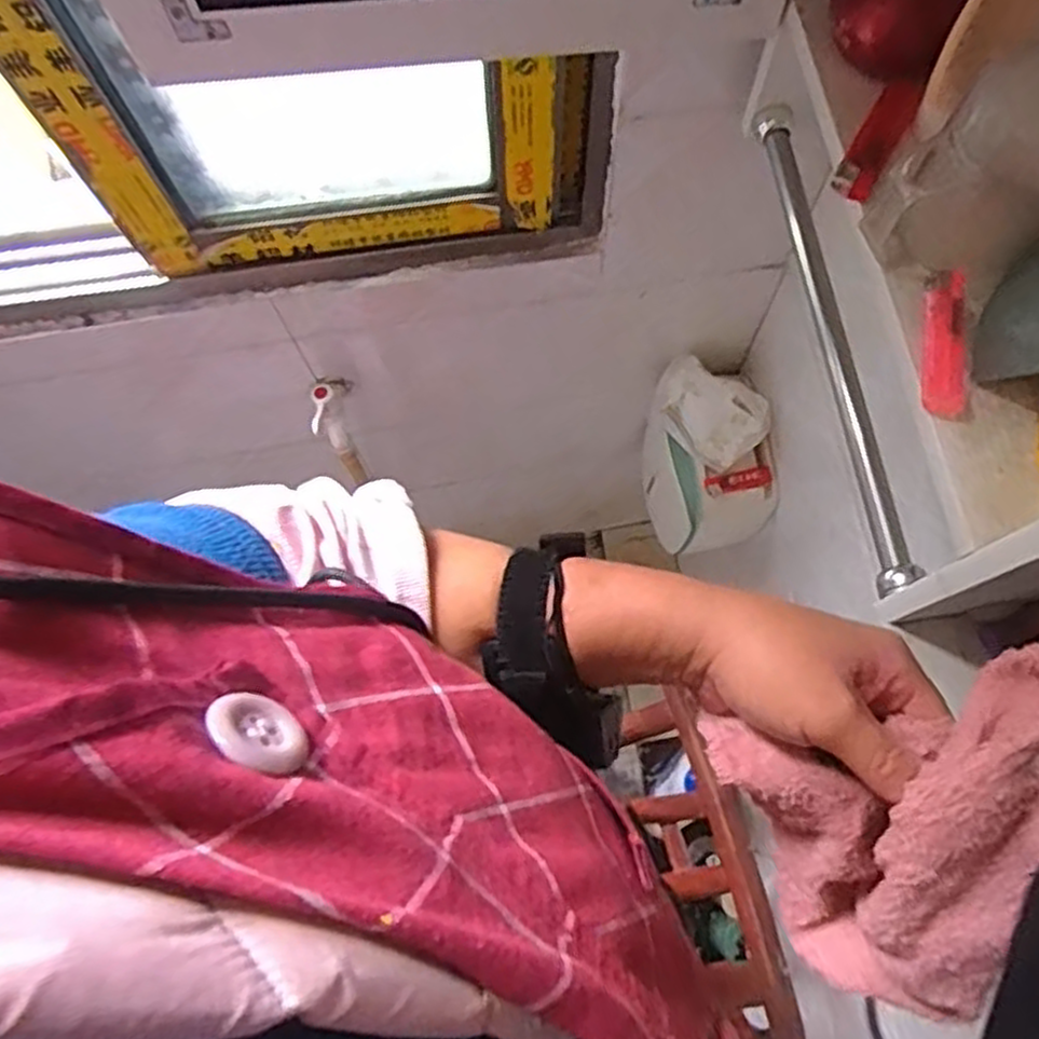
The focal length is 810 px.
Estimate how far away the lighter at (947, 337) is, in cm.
42.6
